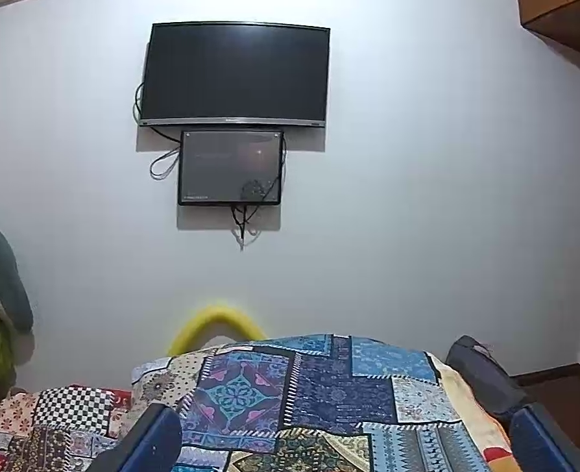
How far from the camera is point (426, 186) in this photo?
5.585ft

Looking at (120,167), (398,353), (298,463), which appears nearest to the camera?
(298,463)

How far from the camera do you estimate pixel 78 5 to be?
141.5cm

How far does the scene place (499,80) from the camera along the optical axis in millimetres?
1717

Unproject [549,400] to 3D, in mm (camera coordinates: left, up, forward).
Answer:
(-1424, -882, 1721)

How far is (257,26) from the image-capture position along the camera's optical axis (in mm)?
1477

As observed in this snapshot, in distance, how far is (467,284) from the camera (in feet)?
5.839

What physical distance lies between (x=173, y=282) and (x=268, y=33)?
1.073m

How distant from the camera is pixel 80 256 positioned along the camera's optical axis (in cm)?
150.5

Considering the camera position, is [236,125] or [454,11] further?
[454,11]

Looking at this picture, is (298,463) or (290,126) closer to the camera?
(298,463)

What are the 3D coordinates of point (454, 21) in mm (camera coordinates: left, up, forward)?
(-757, 1098, 1660)

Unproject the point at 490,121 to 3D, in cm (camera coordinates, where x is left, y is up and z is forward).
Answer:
(-95.3, 59.2, 172.7)

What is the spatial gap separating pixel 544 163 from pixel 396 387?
169.5cm

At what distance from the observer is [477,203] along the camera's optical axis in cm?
175.1

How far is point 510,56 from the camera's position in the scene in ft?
5.630

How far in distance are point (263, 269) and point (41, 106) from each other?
1239mm

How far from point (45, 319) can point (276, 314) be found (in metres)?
1.045

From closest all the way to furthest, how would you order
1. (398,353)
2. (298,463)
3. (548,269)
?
1. (298,463)
2. (398,353)
3. (548,269)

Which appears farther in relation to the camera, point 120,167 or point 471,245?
point 471,245

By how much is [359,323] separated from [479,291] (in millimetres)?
639

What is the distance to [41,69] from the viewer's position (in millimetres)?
1418

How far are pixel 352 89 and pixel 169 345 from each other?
4.324 feet
